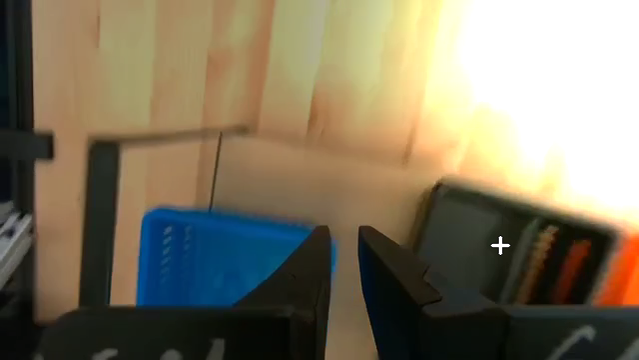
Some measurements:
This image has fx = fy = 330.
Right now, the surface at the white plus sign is twenty centimetres from the gripper tips.
